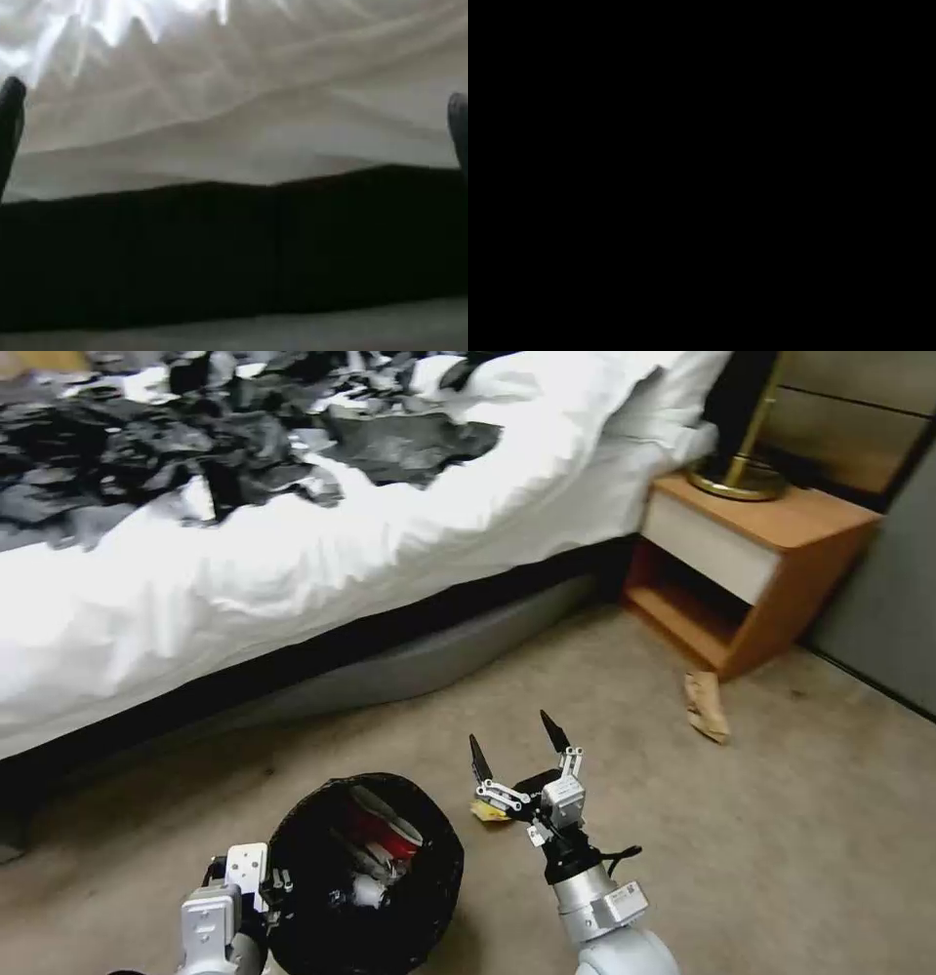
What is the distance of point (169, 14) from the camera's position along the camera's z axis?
1.534ft

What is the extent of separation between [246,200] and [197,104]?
0.372ft

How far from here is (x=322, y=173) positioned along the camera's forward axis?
0.548 meters

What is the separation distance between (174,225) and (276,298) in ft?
0.445

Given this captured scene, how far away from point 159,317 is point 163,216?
0.091 meters

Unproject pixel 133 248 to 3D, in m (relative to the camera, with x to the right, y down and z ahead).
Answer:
(-0.113, 0.060, 0.550)

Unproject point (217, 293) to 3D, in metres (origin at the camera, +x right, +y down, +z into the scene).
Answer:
(-0.020, 0.099, 0.574)

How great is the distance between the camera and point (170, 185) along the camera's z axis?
0.541 meters

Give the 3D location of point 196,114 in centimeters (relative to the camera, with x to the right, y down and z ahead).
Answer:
(-3.8, -4.5, 48.5)

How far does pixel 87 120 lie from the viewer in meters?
0.473

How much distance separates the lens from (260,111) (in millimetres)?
502

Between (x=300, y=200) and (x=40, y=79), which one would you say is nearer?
(x=40, y=79)

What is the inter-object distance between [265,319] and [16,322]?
11.12 inches

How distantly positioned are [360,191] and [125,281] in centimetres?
27.4

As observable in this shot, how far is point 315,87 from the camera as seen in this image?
1.662 feet

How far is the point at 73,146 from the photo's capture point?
48.1cm

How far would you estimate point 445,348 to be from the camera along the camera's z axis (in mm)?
597

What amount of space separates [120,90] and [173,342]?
0.223m

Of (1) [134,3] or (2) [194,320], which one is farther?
(2) [194,320]

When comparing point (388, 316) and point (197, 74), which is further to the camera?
point (388, 316)

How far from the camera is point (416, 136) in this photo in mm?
540
